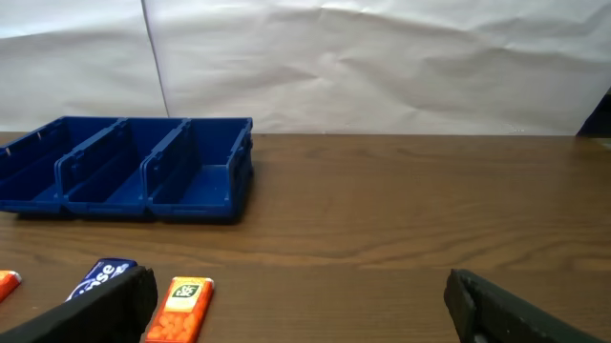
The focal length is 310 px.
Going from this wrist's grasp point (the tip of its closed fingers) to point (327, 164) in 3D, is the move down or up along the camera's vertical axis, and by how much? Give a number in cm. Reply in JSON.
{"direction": "up", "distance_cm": 4.7}

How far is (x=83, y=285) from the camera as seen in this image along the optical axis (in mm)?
271

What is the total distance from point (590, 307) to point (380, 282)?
18.7cm

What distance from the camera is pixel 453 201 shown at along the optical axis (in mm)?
424

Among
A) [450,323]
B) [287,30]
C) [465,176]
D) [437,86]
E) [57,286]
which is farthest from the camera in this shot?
[437,86]

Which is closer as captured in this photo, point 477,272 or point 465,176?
point 477,272

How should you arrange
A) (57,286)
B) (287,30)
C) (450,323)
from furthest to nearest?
(287,30), (57,286), (450,323)

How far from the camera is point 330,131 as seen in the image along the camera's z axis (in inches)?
23.69

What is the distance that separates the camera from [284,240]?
1.176 feet

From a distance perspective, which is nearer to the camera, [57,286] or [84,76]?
[57,286]

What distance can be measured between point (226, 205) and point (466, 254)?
269 mm

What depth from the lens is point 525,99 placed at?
56.9 centimetres

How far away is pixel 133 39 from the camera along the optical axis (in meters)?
0.53

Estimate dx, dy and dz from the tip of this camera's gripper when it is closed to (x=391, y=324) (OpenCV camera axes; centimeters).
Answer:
(7.5, 9.8, 16.7)

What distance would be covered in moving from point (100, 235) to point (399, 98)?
0.51 meters

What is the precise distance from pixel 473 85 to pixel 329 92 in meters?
0.26

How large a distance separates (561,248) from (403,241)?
0.577ft

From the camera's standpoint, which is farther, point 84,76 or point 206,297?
point 84,76

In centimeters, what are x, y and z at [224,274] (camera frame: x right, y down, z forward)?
(-7.9, 10.1, 31.4)

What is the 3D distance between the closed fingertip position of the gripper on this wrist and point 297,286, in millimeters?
217

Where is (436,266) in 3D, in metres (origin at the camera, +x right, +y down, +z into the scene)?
(0.138, 0.096, 0.324)

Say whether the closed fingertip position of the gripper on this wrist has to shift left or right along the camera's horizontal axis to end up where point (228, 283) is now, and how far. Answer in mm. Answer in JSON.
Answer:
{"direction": "left", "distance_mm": 74}

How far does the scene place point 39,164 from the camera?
1.388 feet

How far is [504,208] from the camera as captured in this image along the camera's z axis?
0.41 m

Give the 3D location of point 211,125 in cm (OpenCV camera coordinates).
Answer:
(-14.0, -7.5, 47.5)

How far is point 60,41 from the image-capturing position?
53.9 centimetres

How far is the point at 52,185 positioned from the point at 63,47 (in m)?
0.27
